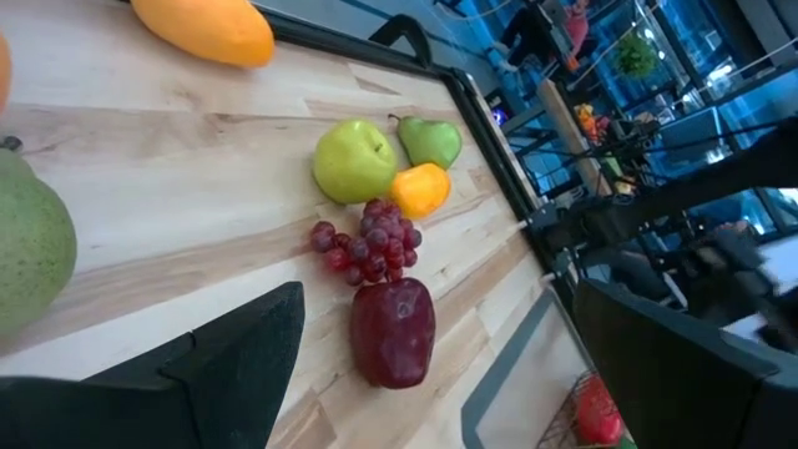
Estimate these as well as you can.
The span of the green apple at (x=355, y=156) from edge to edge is 75 mm.
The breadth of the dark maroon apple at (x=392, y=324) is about 65 mm.
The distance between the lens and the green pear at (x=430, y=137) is 507 mm.
